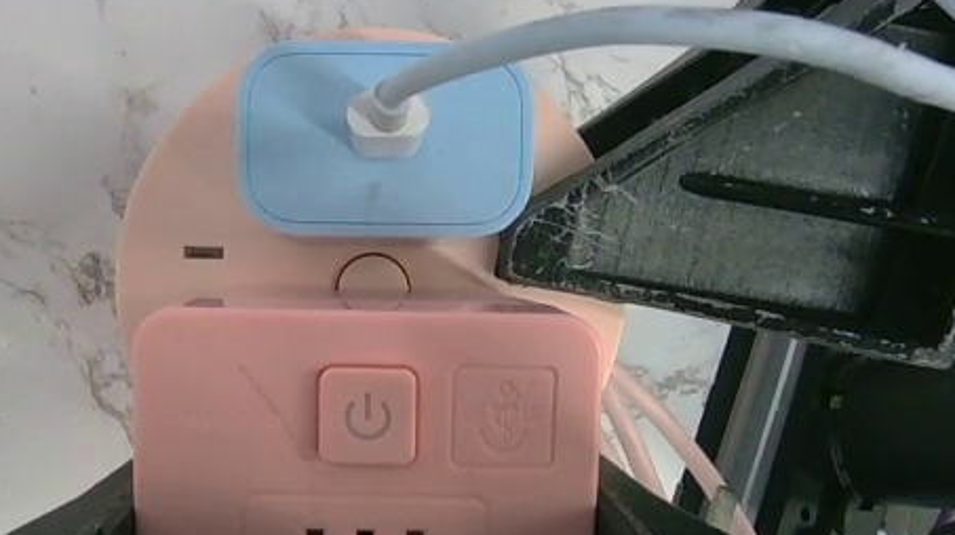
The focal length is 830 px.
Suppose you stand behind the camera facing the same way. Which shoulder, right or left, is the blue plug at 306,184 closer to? Left.
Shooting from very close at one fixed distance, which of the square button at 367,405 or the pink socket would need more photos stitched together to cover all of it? The pink socket.
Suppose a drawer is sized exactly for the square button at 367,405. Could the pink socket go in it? No.
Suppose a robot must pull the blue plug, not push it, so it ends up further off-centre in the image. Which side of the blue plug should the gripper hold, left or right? Left.
